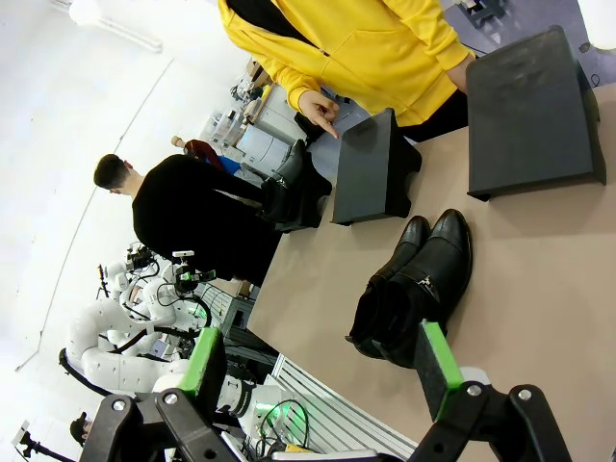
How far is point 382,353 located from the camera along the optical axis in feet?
1.640

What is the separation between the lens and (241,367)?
8.032 feet

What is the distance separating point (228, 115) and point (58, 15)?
3.731 meters

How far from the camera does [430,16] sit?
649 mm

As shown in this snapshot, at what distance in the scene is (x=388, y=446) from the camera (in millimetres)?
635

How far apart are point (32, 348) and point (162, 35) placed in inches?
207.05

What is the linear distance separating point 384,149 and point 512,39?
1.989 metres

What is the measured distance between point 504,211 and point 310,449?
77.3 centimetres

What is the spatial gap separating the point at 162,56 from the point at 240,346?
517.9 cm

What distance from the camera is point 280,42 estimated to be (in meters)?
0.822

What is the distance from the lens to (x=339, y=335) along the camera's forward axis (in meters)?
0.739

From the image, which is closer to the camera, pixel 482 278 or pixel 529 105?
pixel 529 105

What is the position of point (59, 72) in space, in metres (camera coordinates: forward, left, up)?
(4.003, 3.901, 2.580)

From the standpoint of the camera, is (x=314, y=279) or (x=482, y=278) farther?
(x=314, y=279)

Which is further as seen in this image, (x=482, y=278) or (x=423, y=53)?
(x=423, y=53)

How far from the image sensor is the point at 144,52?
481.7 centimetres

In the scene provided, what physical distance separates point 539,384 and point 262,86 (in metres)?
5.483

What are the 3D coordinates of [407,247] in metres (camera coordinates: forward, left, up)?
(0.595, -0.173, -0.018)

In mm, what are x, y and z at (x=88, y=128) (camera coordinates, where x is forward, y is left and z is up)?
(4358, 3338, 1652)

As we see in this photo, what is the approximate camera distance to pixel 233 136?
213.68 inches

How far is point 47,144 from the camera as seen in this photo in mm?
3988

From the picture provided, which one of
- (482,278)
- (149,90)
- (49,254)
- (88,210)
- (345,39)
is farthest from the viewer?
(149,90)

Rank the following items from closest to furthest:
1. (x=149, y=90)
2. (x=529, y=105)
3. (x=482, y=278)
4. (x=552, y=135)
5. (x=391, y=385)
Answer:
(x=552, y=135), (x=529, y=105), (x=482, y=278), (x=391, y=385), (x=149, y=90)
